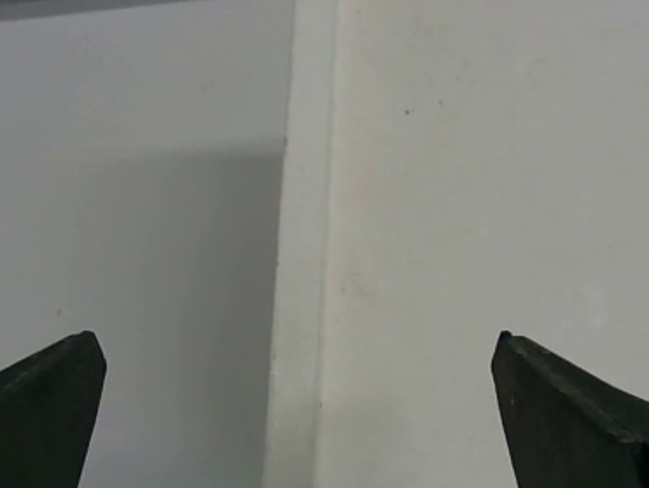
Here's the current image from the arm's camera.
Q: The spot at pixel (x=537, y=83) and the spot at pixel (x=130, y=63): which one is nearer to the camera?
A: The spot at pixel (x=537, y=83)
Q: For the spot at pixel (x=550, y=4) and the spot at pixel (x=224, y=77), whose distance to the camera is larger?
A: The spot at pixel (x=224, y=77)
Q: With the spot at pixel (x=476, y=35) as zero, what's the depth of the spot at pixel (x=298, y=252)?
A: -6.2 cm
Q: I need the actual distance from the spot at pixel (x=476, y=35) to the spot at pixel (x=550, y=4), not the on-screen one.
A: 3.5 cm
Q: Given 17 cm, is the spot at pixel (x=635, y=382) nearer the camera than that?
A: No
